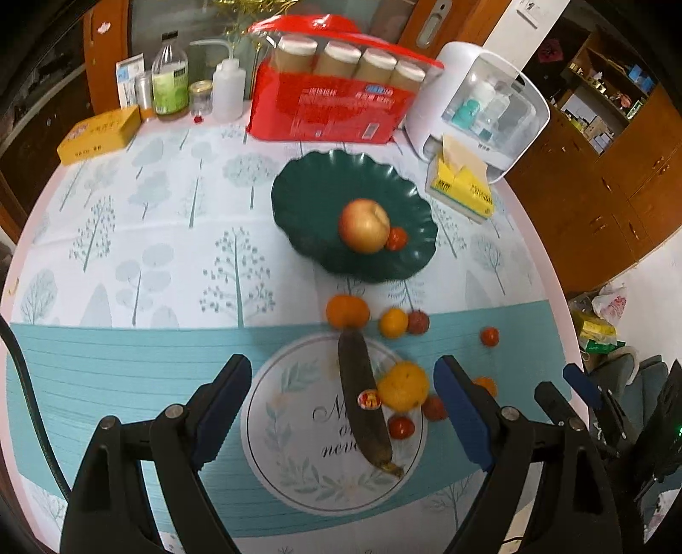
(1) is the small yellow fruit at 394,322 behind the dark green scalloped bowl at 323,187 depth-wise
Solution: nope
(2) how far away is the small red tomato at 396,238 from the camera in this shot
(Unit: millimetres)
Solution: 330 millimetres
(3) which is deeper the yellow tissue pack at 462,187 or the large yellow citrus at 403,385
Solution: the yellow tissue pack
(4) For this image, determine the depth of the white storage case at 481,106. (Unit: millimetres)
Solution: 410 millimetres
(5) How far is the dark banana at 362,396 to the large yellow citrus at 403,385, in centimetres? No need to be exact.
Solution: 4 centimetres
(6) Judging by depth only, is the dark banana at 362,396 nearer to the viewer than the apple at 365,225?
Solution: yep
